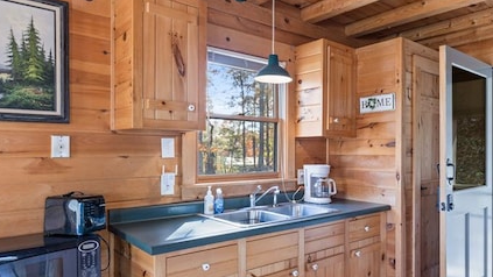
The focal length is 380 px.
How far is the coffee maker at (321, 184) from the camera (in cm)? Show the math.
Endpoints: (319, 164), (319, 203)
True size ≈ 31.7 cm
Apparent size = 203 − 164 = 39 px
Depth = focal length × true size / apparent size = 380 × 31.7 / 39 = 308.9 cm
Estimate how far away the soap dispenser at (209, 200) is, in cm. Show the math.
Endpoints: (209, 185), (209, 215)
True size ≈ 19.5 cm
Apparent size = 215 − 185 = 30 px
Depth = focal length × true size / apparent size = 380 × 19.5 / 30 = 247.0 cm
